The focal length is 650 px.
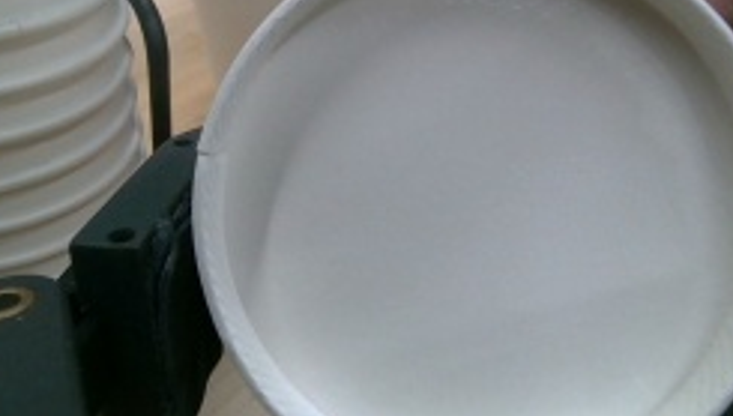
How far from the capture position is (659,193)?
0.083m

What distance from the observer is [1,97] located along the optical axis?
0.521 ft

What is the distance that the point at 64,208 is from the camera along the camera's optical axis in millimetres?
189

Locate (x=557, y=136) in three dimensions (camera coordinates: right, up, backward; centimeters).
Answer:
(2.5, 1.0, -8.5)

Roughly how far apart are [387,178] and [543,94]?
23 millimetres

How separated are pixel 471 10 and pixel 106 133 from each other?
0.141 m

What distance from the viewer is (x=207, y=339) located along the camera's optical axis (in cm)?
9.4

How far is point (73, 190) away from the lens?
190mm

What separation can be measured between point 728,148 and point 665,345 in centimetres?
2.6

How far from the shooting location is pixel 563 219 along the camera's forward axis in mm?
86

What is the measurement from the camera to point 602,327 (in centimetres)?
8.5

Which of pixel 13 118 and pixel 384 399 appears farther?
pixel 13 118

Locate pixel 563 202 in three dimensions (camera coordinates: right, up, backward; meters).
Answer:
(0.026, 0.001, -0.086)

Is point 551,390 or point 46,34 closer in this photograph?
point 551,390

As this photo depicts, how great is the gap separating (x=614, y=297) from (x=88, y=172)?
15.6cm

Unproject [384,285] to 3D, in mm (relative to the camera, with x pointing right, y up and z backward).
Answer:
(3, -10, -88)

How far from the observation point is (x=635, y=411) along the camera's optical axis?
0.269 feet

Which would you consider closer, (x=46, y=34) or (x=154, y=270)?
(x=154, y=270)

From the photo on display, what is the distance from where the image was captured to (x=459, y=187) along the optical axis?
8.6 cm

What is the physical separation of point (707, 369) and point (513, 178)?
0.109ft

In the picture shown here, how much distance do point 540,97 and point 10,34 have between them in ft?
0.412
